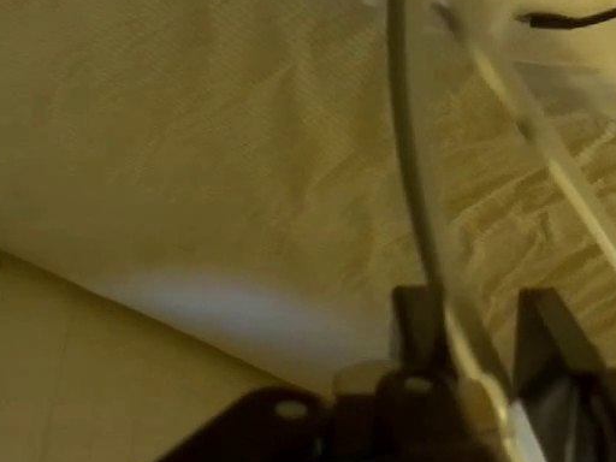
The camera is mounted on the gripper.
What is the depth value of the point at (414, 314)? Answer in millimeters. 155
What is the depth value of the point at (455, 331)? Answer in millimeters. 153
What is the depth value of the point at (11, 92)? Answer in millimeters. 946
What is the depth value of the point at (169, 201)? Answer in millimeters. 1147
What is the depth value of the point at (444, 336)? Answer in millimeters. 146
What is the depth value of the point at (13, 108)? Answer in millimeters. 973
